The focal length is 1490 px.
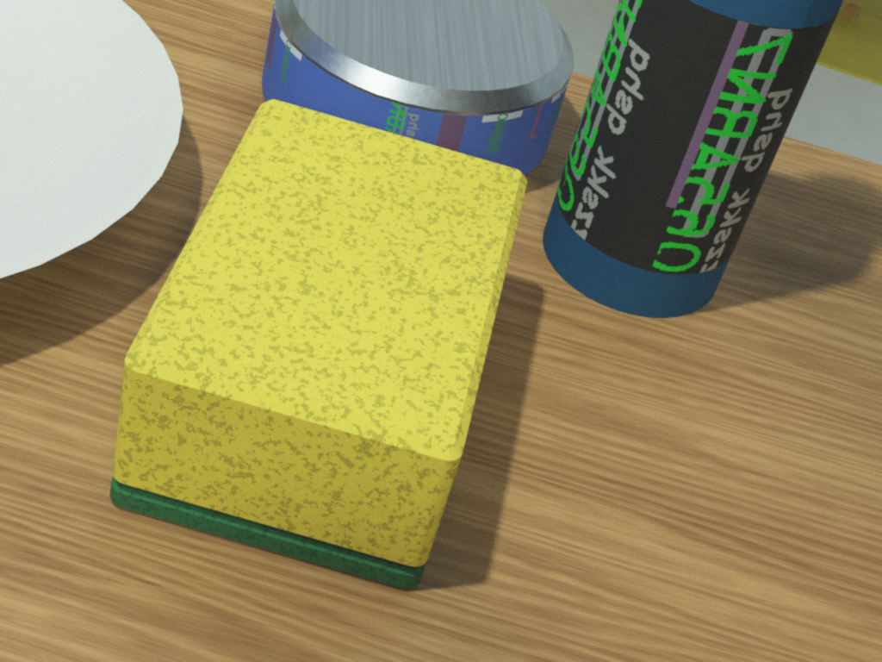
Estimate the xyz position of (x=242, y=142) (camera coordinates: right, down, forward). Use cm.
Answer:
(-4.5, -4.3, 33.9)

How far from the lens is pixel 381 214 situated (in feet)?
1.076

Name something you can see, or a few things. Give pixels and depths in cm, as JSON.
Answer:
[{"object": "sponge", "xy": [320, 346], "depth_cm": 29.1}]

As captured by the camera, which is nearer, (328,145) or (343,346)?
(343,346)

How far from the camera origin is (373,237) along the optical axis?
32.1 cm

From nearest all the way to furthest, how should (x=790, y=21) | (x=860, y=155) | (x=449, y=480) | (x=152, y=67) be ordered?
(x=449, y=480) → (x=790, y=21) → (x=152, y=67) → (x=860, y=155)

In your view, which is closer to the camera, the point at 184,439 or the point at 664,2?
the point at 184,439

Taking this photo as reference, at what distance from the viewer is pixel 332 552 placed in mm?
299

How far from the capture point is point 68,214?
1.127 feet

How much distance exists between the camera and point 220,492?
0.294m

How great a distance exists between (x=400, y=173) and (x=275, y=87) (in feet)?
0.269

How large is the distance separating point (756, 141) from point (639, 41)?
38 millimetres

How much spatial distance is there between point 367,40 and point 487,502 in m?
0.136

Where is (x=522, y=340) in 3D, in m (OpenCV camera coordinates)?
(0.020, 0.002, 0.371)

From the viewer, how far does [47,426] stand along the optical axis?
31.5 centimetres

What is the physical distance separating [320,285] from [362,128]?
0.061m

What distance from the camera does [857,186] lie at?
463 millimetres

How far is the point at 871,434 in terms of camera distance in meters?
0.373
